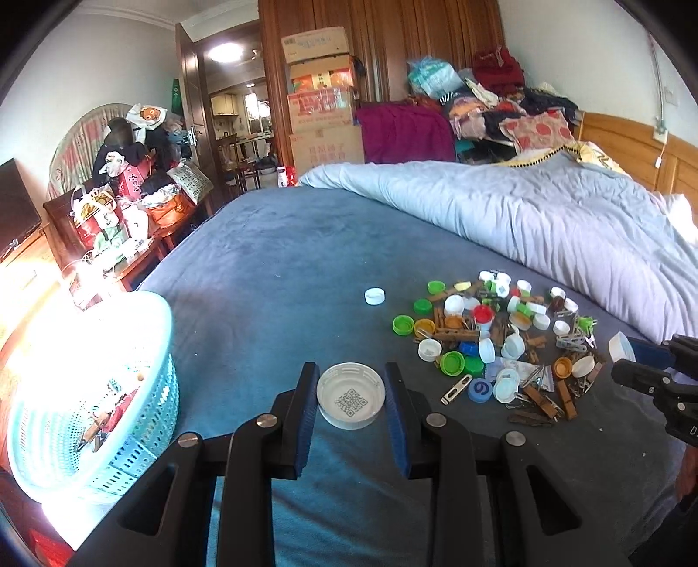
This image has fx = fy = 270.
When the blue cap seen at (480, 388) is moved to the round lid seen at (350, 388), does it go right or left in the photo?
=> Left.
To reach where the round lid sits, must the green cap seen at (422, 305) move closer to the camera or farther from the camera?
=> Closer.
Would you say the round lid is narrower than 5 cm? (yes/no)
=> Yes.
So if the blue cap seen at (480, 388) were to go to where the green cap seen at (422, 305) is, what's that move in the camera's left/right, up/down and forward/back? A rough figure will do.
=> Left: 4 cm / up: 10 cm / forward: 13 cm.
